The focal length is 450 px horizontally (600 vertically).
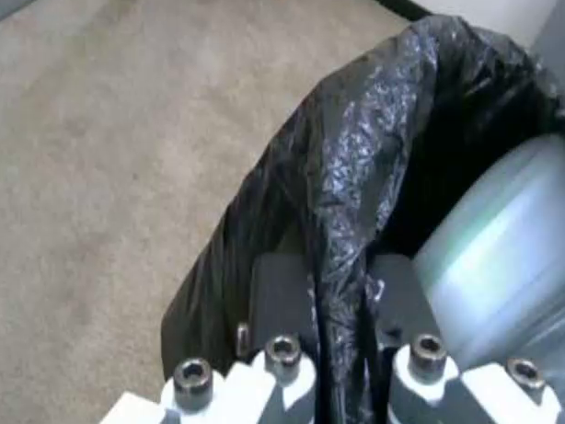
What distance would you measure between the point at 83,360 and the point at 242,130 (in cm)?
43.2

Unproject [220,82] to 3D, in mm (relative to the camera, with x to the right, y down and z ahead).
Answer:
(-117, -185, 876)

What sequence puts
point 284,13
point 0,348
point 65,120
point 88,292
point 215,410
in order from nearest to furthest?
1. point 215,410
2. point 0,348
3. point 88,292
4. point 65,120
5. point 284,13

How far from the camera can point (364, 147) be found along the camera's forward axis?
0.132 metres

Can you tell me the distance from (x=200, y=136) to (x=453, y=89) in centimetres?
60.8

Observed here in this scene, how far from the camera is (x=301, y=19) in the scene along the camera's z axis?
3.894 feet

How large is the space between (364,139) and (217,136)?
0.660m

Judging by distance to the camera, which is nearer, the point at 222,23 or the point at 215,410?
the point at 215,410

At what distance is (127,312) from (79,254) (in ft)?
0.275

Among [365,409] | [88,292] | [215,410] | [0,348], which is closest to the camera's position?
[215,410]

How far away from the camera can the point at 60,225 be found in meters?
0.557

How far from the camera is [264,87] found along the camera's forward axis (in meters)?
0.924

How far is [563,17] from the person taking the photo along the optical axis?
1.383 m

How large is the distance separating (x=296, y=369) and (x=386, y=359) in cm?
2.1

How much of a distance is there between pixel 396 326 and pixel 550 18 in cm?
165.4

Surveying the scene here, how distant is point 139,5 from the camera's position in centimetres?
93.1

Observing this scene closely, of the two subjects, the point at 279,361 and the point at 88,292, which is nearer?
the point at 279,361

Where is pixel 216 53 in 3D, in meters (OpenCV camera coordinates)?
(-0.132, -0.240, 0.931)

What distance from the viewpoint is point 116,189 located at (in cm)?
62.4

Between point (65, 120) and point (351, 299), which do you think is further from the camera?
point (65, 120)

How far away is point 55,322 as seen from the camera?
1.586 feet

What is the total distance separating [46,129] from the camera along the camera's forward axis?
64.0cm

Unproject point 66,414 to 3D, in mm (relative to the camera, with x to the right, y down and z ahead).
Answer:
(-210, 148, 431)
